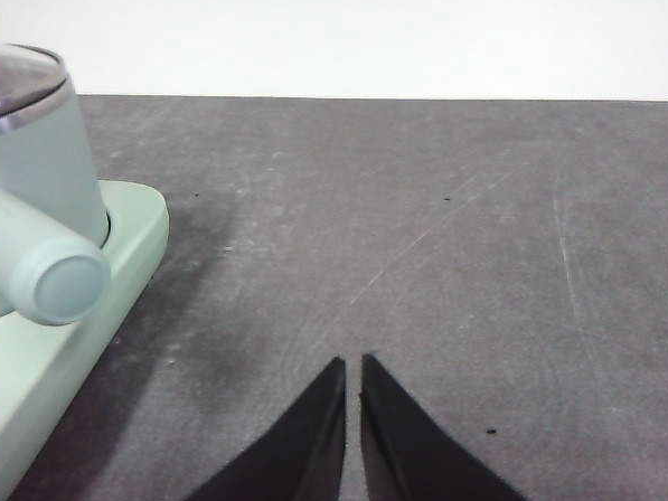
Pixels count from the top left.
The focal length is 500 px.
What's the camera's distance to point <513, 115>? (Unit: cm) 63.0 cm.
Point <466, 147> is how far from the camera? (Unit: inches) 21.5 in.
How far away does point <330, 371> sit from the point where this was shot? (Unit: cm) 11.2 cm.
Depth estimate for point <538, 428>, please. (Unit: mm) 247 mm.
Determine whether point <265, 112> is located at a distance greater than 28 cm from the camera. Yes.
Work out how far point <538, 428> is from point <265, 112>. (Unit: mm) 515 mm.
